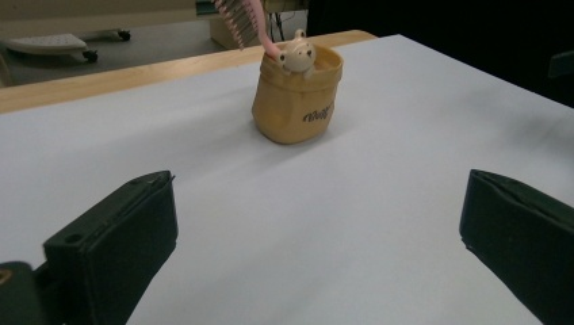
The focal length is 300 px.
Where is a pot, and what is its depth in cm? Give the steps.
Location: (298, 102)
Endpoints: (288, 143), (305, 38)
Apparent size = √((305 − 288)² + (143 − 38)²) = 106 px
Actual size ≈ 9.9 cm
Distance = focal length × actual size / apparent size = 300 × 9.9 / 106 = 28.0 cm
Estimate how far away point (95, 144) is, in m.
0.266
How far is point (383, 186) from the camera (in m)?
0.271
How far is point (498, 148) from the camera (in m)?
0.342
